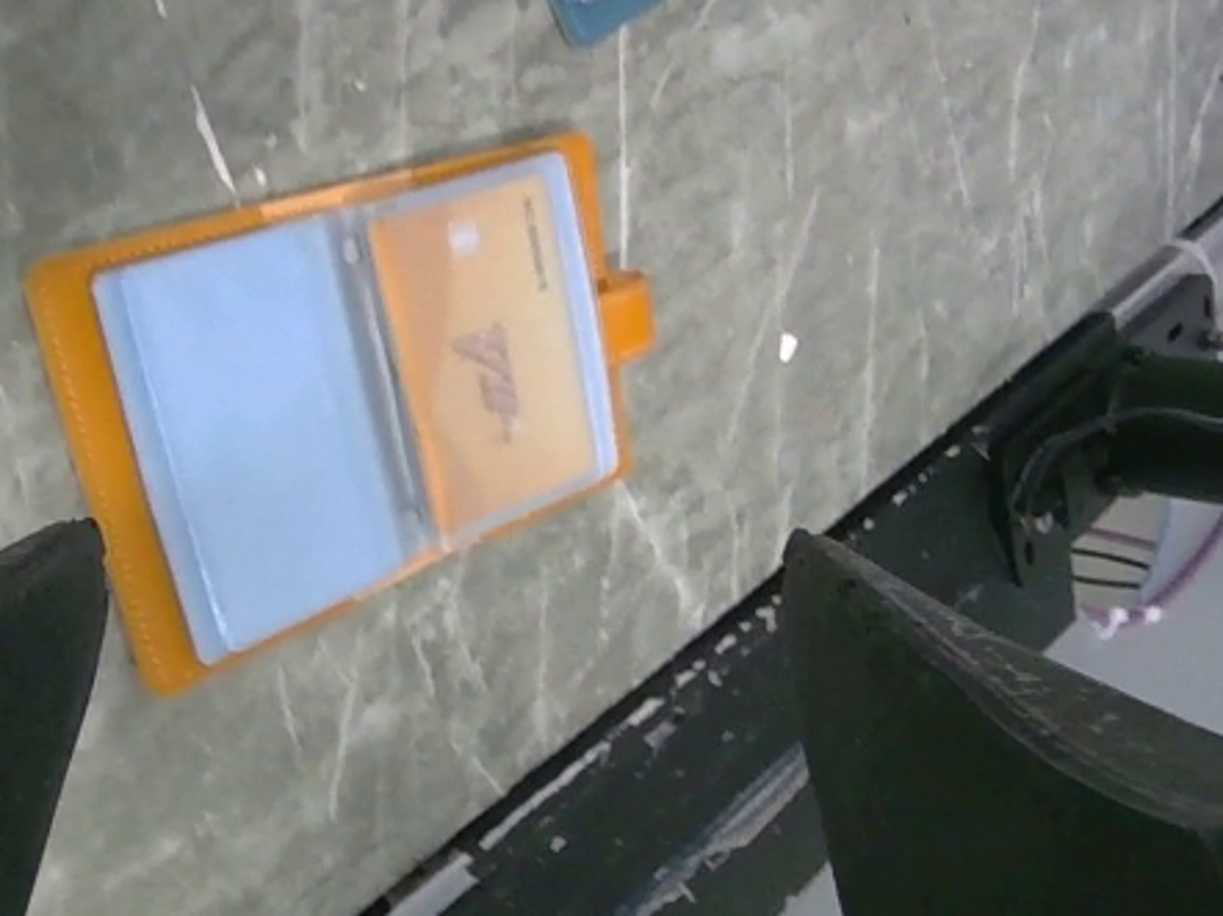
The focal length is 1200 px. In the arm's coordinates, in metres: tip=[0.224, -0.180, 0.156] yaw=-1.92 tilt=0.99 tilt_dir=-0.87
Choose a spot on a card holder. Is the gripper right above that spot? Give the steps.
Card holder: pixel (330, 352)
Spot straight below the gripper: (72, 452)
Gap right in the picture ≈ 0.063 m
Gap up in the picture ≈ 0.021 m
Picture right, in the arm's axes = (cos(yaw), sin(yaw)) = (cos(-1.92), sin(-1.92)) = (-0.342, -0.940)
Picture up, in the arm's axes = (-sin(yaw), cos(yaw)) = (0.940, -0.342)
Move = gap right × picture right + gap up × picture up = 0.063 × (-0.342, -0.940) + 0.021 × (0.940, -0.342) = (-0.002, -0.066) m
Target = tip + move = (0.224, -0.180) + (-0.002, -0.066) = (0.222, -0.246) m
Length of the move = √((-0.002)² + (-0.066)²) = 0.066 m
Lined up (within 0.02 m)? 0.066 ≥ 0.02, so no
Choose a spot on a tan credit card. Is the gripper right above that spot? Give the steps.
Tan credit card: pixel (469, 261)
Spot straight below the gripper: (72, 452)
Gap right in the picture ≈ 0.100 m
Gap up in the picture ≈ 0.045 m
Picture right, in the arm's axes = (cos(yaw), sin(yaw)) = (cos(-1.92), sin(-1.92)) = (-0.342, -0.940)
Picture up, in the arm's axes = (-sin(yaw), cos(yaw)) = (0.940, -0.342)
Move = gap right × picture right + gap up × picture up = 0.100 × (-0.342, -0.940) + 0.045 × (0.940, -0.342) = (0.008, -0.109) m
Target = tip + move = (0.224, -0.180) + (0.008, -0.109) = (0.232, -0.289) m
Length of the move = √(0.008² + (-0.109)²) = 0.109 m
Lined up (within 0.02 m)? 0.109 ≥ 0.02, so no
